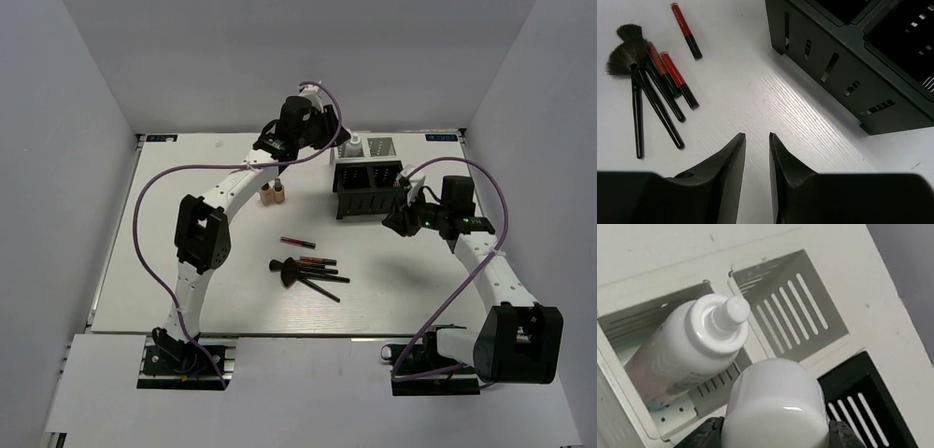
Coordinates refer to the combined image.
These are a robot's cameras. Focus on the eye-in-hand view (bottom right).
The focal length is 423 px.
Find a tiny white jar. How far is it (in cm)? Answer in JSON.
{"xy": [775, 421], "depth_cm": 13.0}
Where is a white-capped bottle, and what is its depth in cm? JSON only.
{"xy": [687, 344], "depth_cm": 22.4}
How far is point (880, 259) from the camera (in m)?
0.587
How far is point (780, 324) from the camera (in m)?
0.353
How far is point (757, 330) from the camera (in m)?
0.279
